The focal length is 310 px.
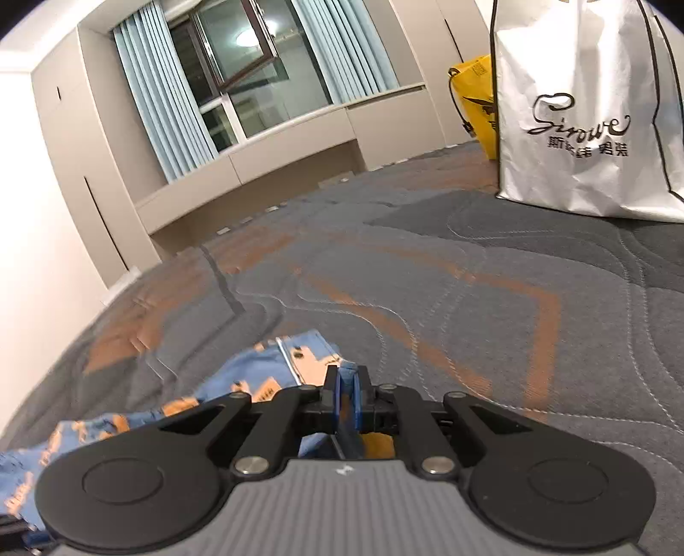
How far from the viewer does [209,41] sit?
5.557 ft

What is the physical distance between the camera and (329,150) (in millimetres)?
1963

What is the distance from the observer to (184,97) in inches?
65.55

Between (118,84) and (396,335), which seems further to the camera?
(118,84)

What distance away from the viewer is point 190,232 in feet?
6.796

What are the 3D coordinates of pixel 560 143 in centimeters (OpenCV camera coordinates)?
(25.8, -18.6, 28.3)

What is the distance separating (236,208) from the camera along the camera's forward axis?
2043 millimetres

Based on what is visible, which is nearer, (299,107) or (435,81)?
(435,81)

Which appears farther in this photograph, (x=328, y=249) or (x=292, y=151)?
(x=292, y=151)

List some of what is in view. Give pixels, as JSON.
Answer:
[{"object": "blue cloth", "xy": [274, 377]}]

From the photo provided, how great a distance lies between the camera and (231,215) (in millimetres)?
2059

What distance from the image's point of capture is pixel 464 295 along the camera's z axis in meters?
0.269

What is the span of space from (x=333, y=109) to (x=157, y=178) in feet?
4.459

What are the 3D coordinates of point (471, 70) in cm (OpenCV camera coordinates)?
(22.6, -40.8, 42.8)

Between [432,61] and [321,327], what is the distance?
1.754 m

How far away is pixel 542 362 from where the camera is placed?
6.72 inches

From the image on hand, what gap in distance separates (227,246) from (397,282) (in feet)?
2.295

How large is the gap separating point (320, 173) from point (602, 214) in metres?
1.965
